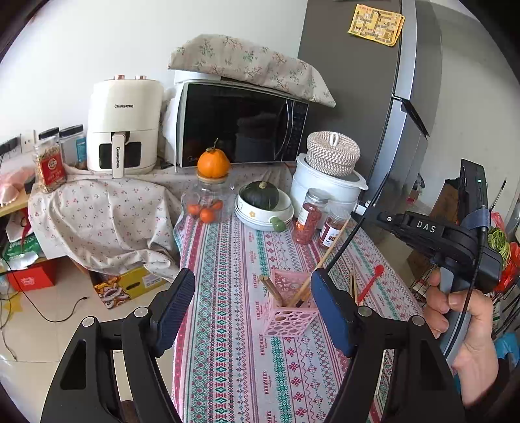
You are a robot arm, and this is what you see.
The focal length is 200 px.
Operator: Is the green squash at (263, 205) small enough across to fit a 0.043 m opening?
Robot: No
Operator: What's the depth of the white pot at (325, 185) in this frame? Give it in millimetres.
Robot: Maybe 525 mm.
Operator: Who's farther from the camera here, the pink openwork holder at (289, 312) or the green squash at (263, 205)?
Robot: The green squash sits farther back.
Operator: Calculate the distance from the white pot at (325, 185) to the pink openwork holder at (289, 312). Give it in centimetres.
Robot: Around 37.6 cm.
